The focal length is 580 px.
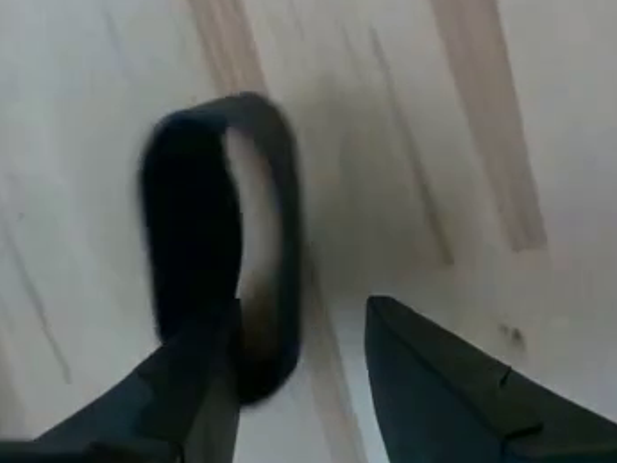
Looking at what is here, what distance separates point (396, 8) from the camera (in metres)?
0.106

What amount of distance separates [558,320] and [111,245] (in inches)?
3.52

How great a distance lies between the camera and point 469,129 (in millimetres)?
110

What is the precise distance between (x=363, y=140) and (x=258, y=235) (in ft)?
0.092

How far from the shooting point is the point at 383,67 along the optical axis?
108 millimetres

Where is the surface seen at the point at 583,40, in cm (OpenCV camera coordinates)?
(4.8, -3.4, 10.6)

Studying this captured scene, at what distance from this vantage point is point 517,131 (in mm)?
109

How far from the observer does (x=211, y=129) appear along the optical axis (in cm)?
9.7

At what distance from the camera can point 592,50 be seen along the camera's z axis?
10.6cm

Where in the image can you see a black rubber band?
(217, 238)

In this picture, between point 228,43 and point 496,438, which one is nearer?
point 496,438

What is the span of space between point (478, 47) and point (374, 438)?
8.0 cm

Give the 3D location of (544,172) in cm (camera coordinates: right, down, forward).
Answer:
(4.3, -1.1, 11.1)

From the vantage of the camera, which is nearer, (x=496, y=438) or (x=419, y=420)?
(x=496, y=438)

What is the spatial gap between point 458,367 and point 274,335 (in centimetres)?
3.6

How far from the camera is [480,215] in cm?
11.2

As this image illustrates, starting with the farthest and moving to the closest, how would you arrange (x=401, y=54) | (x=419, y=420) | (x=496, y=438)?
(x=401, y=54), (x=419, y=420), (x=496, y=438)

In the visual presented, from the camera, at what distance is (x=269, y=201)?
101 mm
